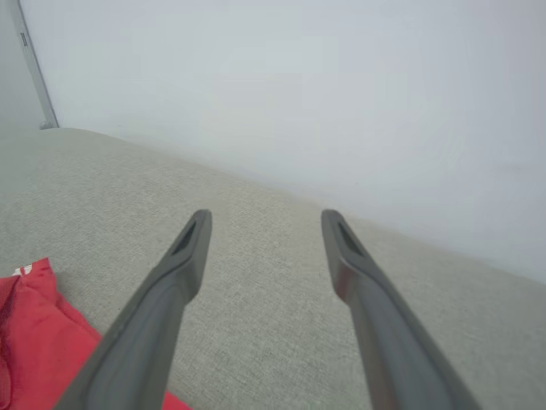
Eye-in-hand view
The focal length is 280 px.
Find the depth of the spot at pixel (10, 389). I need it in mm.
154 mm or so.
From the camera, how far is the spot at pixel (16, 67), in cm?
That's 80.2 cm.
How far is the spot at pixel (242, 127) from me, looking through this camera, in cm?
The spot at pixel (242, 127) sits about 60.9 cm away.
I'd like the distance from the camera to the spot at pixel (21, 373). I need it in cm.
Estimated at 16.2 cm.
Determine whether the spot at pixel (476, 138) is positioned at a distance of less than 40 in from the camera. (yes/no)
Yes
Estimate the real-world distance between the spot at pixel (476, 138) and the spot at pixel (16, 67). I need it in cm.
I'd say 122.0 cm.
